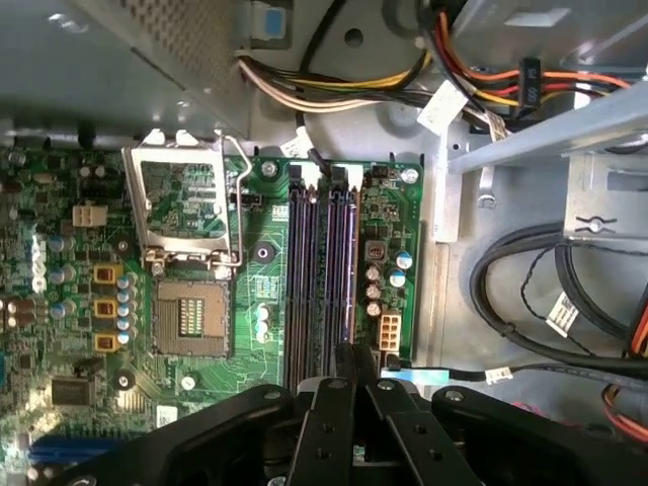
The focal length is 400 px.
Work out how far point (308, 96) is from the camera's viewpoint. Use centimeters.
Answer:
19.9cm, roughly.
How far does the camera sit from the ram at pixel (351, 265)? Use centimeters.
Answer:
Maybe 19.6cm.
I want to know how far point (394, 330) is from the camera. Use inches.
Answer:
Roughly 8.0in.
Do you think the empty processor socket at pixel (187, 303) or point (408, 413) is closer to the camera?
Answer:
Should be point (408, 413).
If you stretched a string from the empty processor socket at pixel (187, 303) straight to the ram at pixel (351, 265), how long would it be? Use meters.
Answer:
Best guess: 0.091m.
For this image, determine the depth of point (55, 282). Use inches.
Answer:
It's about 8.1in away.
